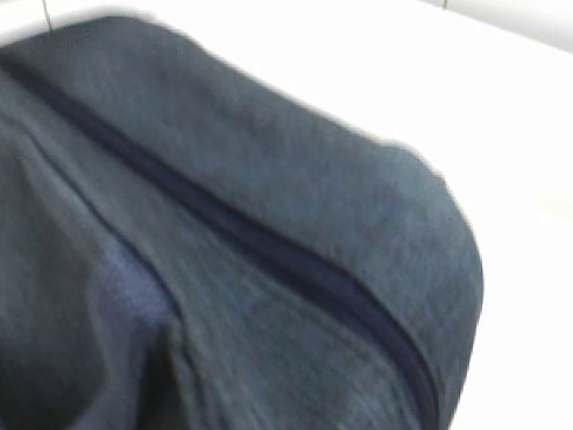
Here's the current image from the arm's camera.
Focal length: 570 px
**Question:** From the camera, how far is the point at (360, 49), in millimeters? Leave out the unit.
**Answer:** 580

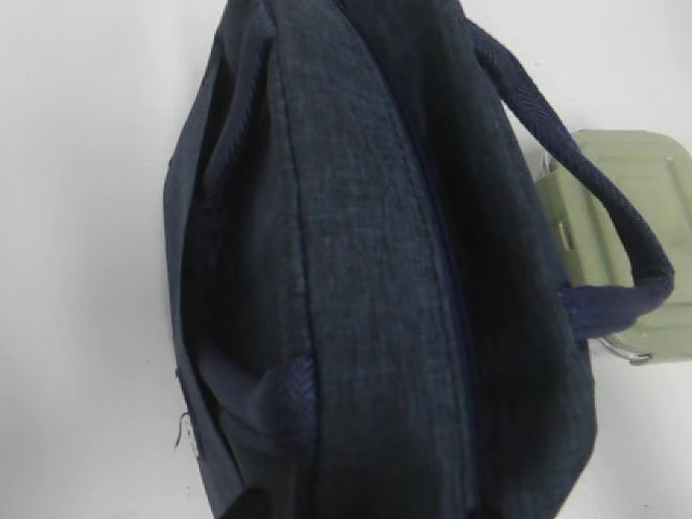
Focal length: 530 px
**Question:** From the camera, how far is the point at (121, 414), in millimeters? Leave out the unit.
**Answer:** 302

